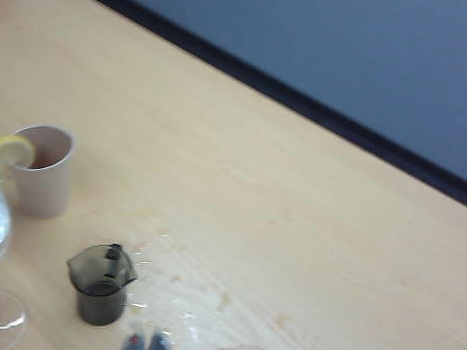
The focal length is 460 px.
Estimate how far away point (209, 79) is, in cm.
82.4
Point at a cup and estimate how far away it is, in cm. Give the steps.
Pixel: (43, 183)
Opposite edges: (36, 216), (47, 124)
Size in the image = sqrt((47 - 36)**2 + (216 - 124)**2) = 93 px
True size ~ 10.8 cm
Depth = focal length * true size / size in the image = 460 * 10.8 / 93 = 53.4 cm
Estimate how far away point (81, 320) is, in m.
0.470
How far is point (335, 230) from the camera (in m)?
0.597
